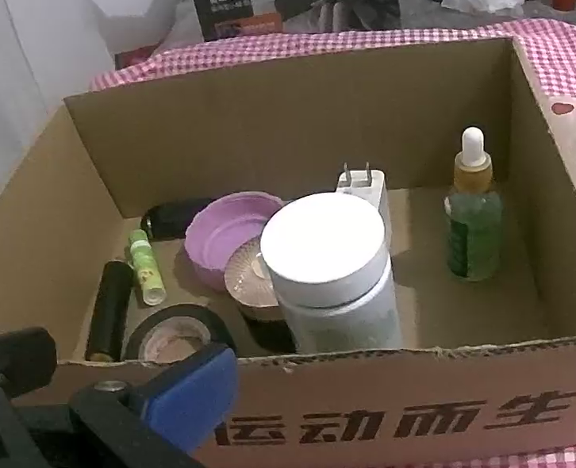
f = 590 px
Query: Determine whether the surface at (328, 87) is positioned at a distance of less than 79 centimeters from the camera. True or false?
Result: true
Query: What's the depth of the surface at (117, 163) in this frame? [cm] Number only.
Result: 43.5
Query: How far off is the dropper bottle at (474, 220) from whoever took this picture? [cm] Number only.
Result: 31.1
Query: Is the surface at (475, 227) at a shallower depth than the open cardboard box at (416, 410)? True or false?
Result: false
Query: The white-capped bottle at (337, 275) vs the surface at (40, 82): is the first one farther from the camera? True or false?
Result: false
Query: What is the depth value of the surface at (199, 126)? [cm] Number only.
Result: 40.9
